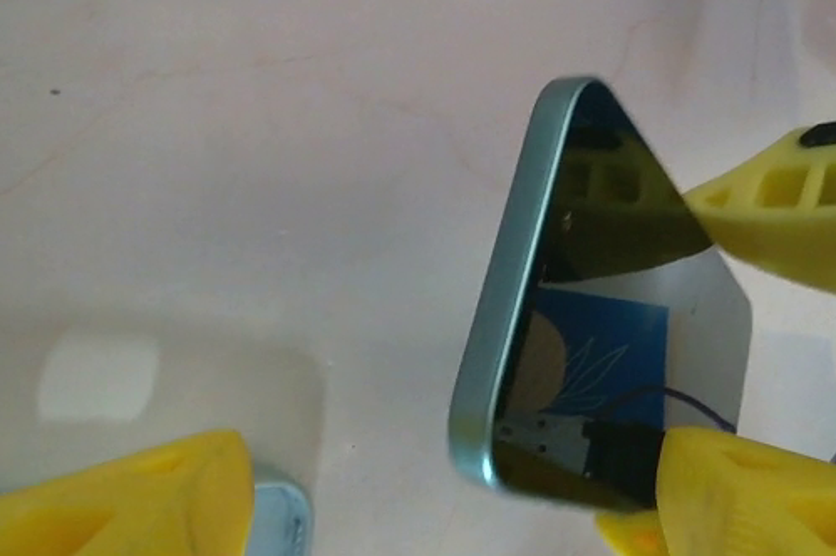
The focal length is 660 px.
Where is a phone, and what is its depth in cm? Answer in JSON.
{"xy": [612, 330], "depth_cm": 12.8}
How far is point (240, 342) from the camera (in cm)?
15.6
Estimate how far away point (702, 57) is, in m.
0.296
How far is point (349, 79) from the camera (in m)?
0.177
